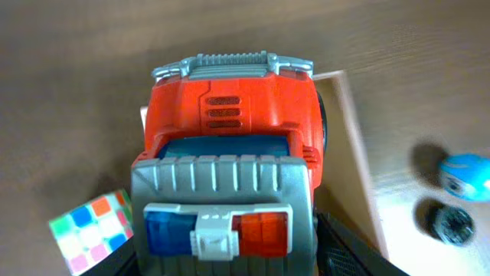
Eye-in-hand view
Depth-wise, along the approach, the toy located at <465, 168> lies in front of the fingers by 19 centimetres.
To grasp the toy located at <465, 168>, the jaws have to slide right.
